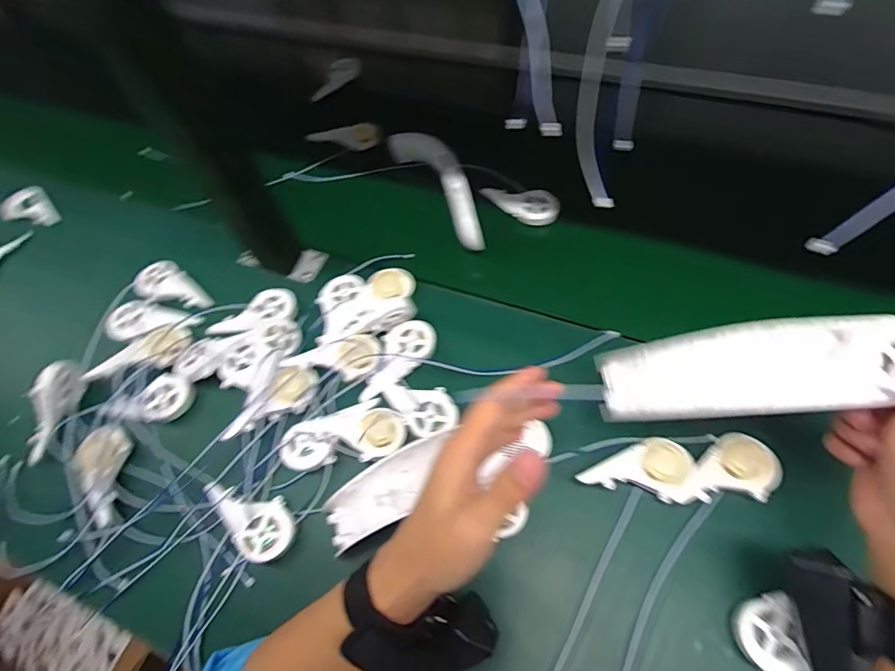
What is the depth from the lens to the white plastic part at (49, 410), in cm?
43.8
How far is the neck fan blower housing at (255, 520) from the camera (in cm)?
39.2
